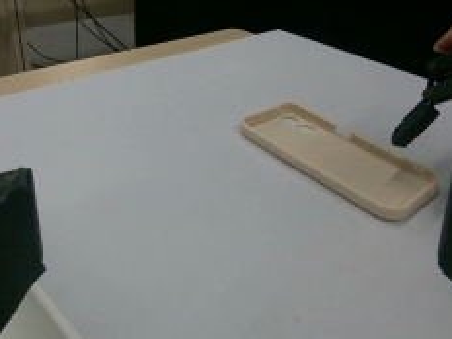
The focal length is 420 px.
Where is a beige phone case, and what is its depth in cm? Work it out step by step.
Position in the image: (376, 178)
Endpoints: (251, 117), (425, 204)
Apparent span = √((425 - 251)² + (204 - 117)²) = 195 px
Physical span ≈ 17.3 cm
Depth = focal length · physical span / apparent span = 420 · 17.3 / 195 = 37.3 cm
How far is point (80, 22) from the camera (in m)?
1.914
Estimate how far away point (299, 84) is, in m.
0.521
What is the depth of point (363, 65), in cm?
59.9
